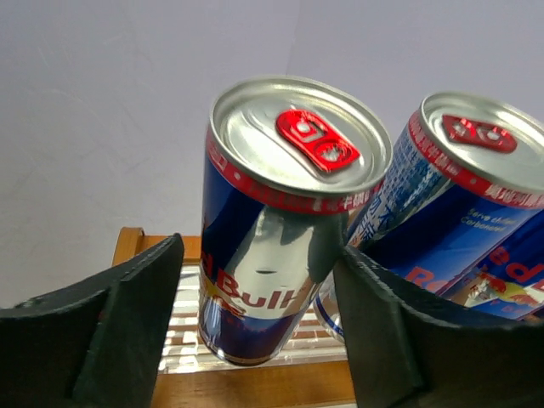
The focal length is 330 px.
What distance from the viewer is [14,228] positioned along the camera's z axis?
0.230 metres

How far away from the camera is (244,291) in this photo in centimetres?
11.6

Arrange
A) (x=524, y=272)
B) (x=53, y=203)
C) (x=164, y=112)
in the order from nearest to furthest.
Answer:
(x=524, y=272), (x=53, y=203), (x=164, y=112)

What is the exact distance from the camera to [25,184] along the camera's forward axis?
8.69 inches

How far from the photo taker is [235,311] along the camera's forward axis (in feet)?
0.416

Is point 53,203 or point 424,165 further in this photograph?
point 53,203

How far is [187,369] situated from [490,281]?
6.01 inches

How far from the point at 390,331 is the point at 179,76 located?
29.2cm

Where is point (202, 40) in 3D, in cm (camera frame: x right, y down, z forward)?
(-6.3, -15.3, 30.5)

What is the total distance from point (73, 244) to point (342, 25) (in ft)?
1.369

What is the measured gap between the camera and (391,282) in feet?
0.311

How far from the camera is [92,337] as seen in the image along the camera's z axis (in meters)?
0.076

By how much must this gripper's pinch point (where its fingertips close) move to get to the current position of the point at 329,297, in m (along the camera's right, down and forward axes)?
(0.038, 0.033, 0.034)

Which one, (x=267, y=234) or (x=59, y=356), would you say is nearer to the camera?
(x=59, y=356)

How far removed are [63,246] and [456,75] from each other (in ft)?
1.542

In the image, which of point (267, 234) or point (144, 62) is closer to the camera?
point (267, 234)

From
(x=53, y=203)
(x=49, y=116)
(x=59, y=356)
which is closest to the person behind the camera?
(x=59, y=356)

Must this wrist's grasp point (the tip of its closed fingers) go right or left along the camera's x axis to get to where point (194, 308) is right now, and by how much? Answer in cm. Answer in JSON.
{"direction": "left", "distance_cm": 3.8}

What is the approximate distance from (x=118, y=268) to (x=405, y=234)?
10.0 cm

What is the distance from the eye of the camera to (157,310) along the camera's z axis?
0.389ft

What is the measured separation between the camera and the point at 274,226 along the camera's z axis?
0.091 meters

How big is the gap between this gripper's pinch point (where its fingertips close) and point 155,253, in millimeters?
46

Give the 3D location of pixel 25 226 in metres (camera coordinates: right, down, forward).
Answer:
(-0.177, 0.015, 0.236)

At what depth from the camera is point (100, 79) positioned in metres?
0.231

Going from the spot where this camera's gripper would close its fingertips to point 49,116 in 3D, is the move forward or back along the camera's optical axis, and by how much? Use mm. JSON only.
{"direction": "forward", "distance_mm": 63}

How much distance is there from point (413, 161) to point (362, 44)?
0.398 m

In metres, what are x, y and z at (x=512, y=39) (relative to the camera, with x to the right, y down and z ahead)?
(0.268, -0.184, 0.364)
